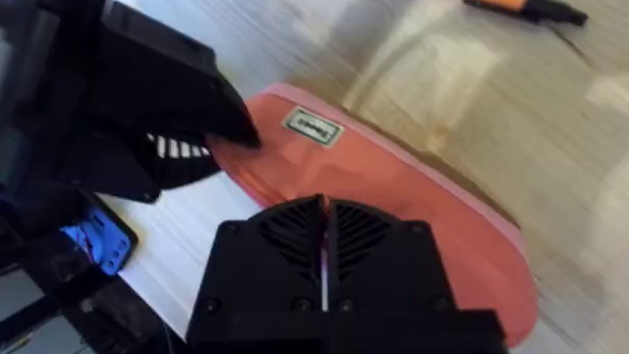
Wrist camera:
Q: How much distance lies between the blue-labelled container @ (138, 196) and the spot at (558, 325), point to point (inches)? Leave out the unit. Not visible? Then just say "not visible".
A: not visible
